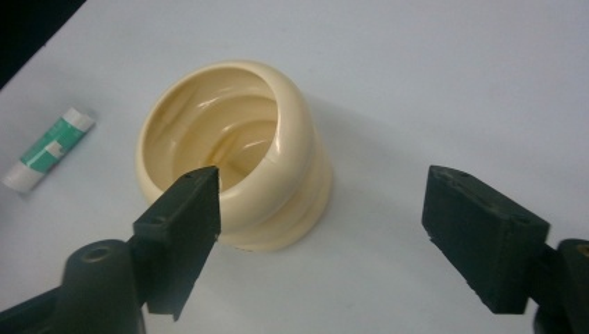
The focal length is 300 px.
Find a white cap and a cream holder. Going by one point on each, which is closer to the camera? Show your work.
White cap: pixel (21, 178), depth ≈ 29.6 cm
Cream holder: pixel (228, 121), depth ≈ 20.6 cm
Comparison: 20.6 < 29.6
Answer: cream holder
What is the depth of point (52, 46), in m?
0.406
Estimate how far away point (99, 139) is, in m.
0.314
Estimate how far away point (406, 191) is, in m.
0.214
